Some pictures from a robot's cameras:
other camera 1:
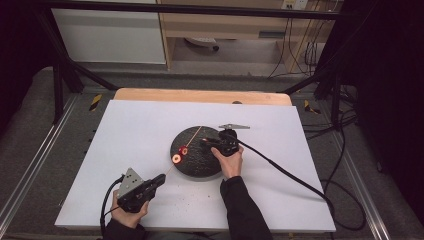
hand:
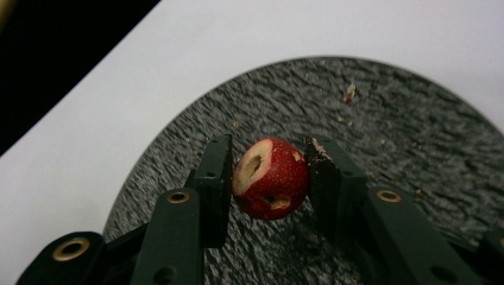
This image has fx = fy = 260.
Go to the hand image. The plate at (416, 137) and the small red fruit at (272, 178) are 0.08 m apart.
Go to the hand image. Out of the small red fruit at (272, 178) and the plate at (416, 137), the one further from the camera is the plate.
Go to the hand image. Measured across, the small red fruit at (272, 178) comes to 0.03 m.
